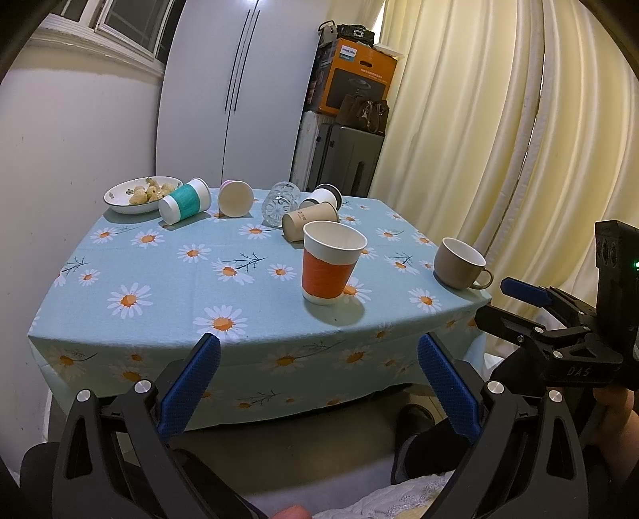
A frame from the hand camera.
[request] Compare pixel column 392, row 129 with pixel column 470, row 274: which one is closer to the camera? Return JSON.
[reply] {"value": "pixel column 470, row 274"}
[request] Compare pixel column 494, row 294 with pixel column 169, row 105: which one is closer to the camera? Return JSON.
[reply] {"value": "pixel column 494, row 294"}
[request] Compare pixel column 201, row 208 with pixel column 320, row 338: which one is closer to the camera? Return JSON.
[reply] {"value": "pixel column 320, row 338"}
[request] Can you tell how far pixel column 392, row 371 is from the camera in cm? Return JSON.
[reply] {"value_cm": 43.1}
